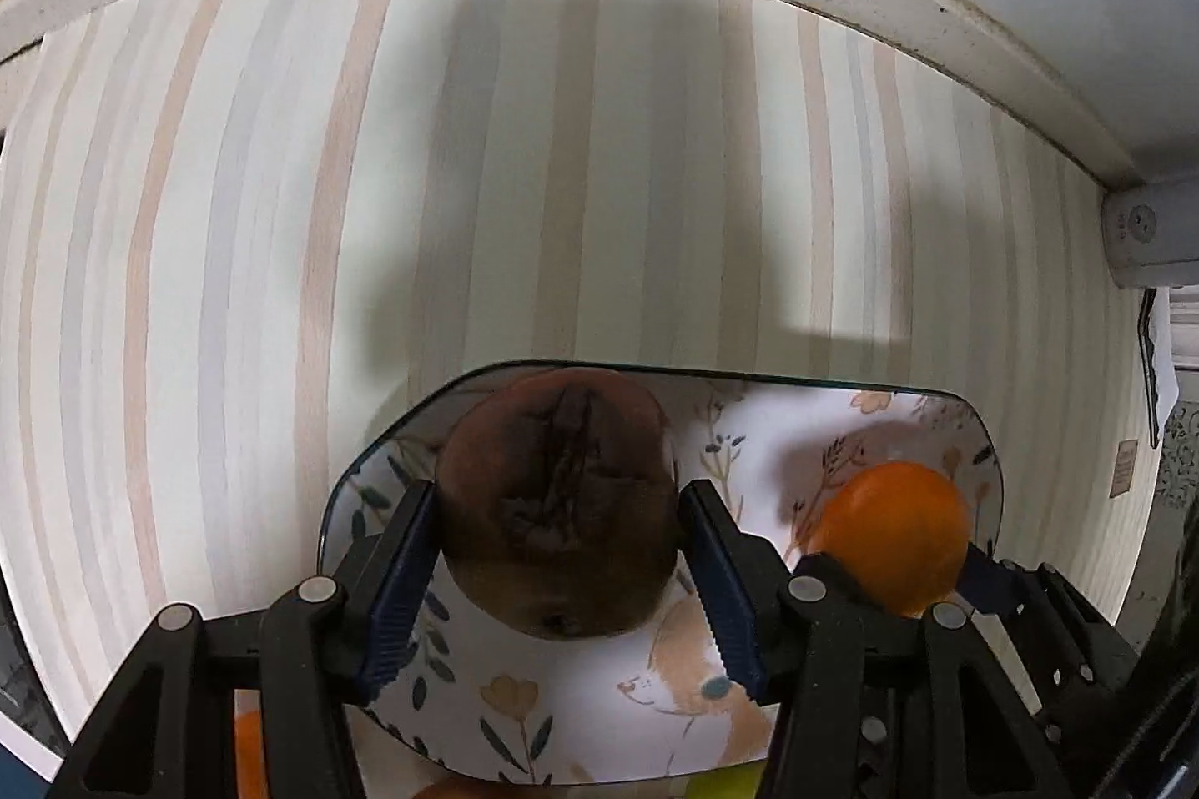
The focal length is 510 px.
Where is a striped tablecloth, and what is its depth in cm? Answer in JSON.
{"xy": [221, 289], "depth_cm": 15.0}
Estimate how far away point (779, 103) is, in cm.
16.9
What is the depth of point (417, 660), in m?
0.15
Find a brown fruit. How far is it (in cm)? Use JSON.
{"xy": [559, 506], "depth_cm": 9.5}
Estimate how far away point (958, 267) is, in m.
0.18
